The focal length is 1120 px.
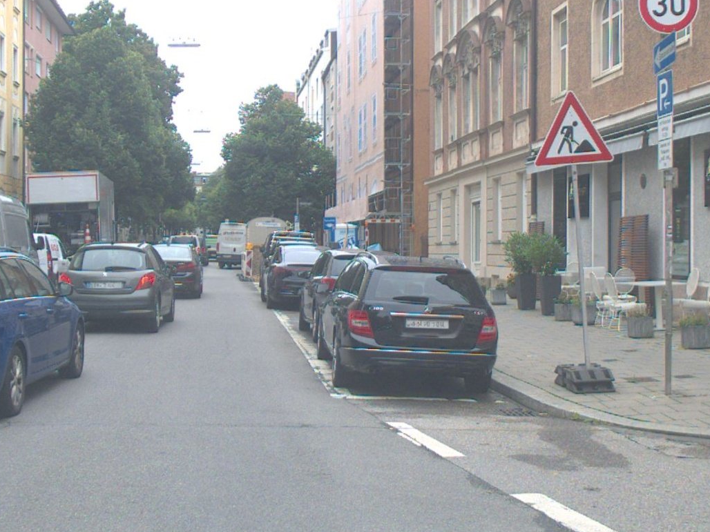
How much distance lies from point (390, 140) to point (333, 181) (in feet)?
66.2

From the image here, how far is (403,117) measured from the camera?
4708 centimetres

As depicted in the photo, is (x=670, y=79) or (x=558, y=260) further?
(x=558, y=260)

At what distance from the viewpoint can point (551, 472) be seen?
791 cm

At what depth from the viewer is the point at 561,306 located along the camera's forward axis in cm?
2119

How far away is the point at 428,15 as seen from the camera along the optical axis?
4744 centimetres

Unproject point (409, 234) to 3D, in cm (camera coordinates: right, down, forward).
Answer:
(239, -130, 4910)

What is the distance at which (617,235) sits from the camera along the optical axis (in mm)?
24780

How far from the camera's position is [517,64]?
31138 millimetres

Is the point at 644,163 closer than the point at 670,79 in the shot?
No

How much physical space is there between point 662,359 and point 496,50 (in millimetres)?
20299

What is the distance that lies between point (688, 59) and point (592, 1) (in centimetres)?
545

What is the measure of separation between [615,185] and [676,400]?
14228 millimetres

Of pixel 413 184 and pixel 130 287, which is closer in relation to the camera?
pixel 130 287

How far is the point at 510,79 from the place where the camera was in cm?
3179

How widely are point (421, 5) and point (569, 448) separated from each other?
40.3 m

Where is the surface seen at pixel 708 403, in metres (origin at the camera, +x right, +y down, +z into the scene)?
(3.41, 1.26, 11.03)

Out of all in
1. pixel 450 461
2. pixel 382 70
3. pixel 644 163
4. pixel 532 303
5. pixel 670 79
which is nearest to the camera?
pixel 450 461

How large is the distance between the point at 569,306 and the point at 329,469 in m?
14.1

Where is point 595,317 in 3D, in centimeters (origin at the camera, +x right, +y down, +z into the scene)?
(423, 87, 2003)

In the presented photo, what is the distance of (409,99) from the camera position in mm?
48746

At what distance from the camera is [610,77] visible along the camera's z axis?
2382 cm

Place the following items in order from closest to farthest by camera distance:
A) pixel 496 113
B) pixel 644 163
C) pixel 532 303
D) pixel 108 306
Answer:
pixel 108 306, pixel 644 163, pixel 532 303, pixel 496 113
